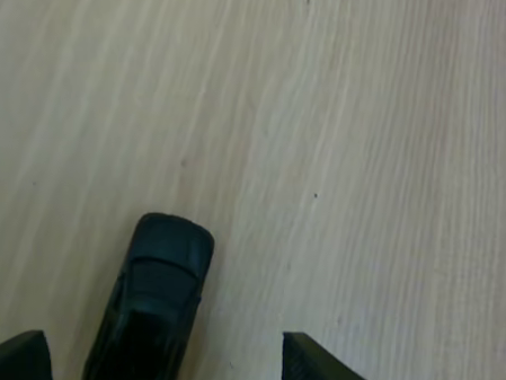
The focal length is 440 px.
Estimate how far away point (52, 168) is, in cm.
15.4
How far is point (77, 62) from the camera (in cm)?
16.3
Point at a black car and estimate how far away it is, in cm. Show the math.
Location: (148, 319)
Opposite edges: (106, 307), (189, 335)
Span in pixels = sqrt((189 - 106)^2 + (335 - 307)^2) = 88 px
Actual span: about 2.7 cm
Distance = focal length * actual span / span in pixels = 440 * 2.7 / 88 = 13.5 cm
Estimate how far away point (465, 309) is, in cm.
17.2
